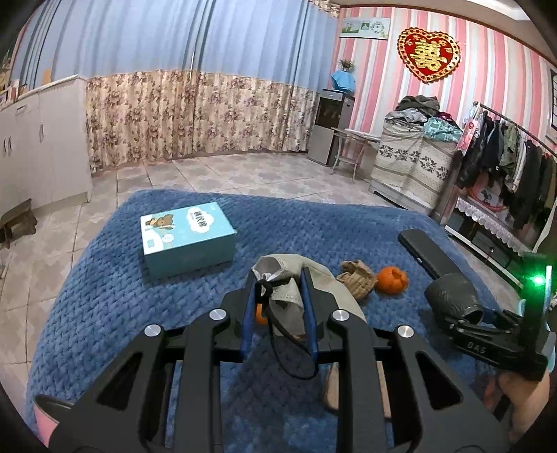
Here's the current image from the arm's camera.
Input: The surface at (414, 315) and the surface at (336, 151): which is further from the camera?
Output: surface at (336, 151)
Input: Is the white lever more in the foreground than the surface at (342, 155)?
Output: not in view
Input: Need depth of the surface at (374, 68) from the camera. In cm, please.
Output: 205.7
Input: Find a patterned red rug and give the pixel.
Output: not in view
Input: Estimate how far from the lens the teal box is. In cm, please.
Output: 22.2
